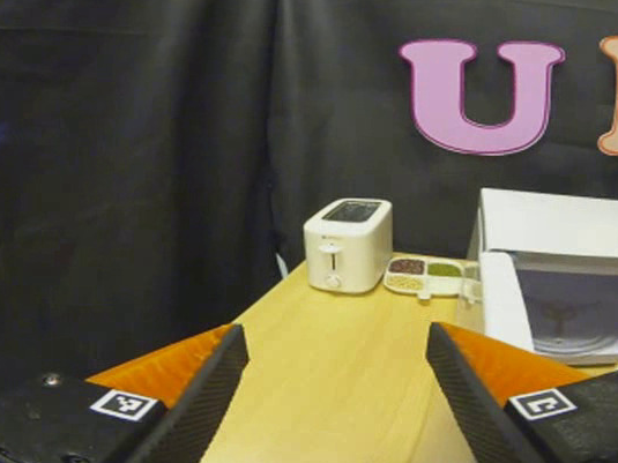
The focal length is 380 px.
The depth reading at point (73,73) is 436 mm.
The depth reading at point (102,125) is 505 mm.
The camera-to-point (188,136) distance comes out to 644 mm.
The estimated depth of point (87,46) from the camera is 436 mm.
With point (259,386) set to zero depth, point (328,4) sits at 210 mm.
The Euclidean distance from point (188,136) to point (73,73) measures 262 mm.
